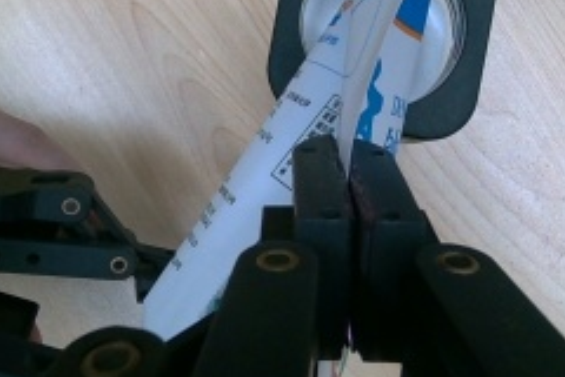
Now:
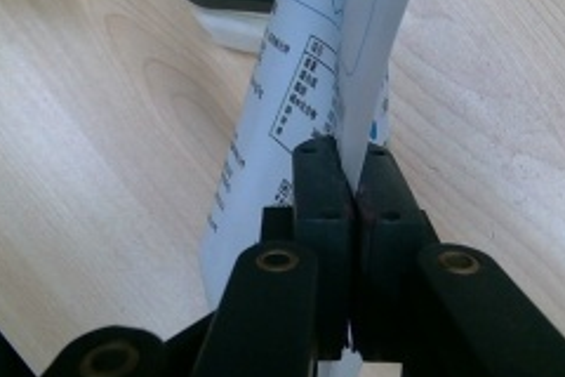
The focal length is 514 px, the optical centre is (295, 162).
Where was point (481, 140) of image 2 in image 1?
[532, 239]
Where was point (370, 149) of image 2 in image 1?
on the gripper
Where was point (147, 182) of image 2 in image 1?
hidden
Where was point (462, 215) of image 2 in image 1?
hidden
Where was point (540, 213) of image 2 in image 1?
out of view
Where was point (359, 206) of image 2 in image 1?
on the gripper
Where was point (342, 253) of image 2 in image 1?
on the gripper
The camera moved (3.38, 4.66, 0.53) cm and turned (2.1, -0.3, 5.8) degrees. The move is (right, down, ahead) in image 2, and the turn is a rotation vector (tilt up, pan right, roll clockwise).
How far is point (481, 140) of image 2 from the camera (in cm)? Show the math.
In image 1: (532, 239)
Lens distortion: small
Without the rotation = (532, 239) rotated by (-2.1, 0.3, -5.8) degrees = (544, 234)
Disparity in y = 234 − 140 = 94 px
Pixels from centre = 234 − 162 = 72 px
Depth = (focal length × move down − pixels from centre × move ahead) ÷ disparity = (514 × 4.66 − 72 × 0.53) ÷ 94 = (2395.24 − 38.16) ÷ 94 = 2357.08 ÷ 94 = 25.1 cm
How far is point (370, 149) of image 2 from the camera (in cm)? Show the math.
In image 1: it moves with the camera, so can't triangulate
Estimated depth ≈ 11.2 cm
